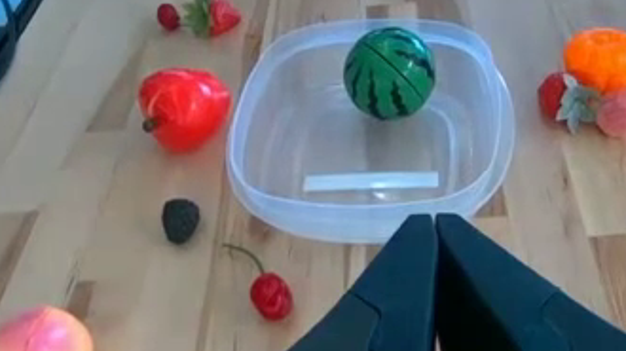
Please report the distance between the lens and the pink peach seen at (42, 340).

around 12.0 inches

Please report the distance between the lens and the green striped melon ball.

around 15.3 inches

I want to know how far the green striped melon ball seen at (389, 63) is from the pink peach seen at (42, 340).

around 9.6 inches

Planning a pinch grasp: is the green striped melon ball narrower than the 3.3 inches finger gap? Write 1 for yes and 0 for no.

1

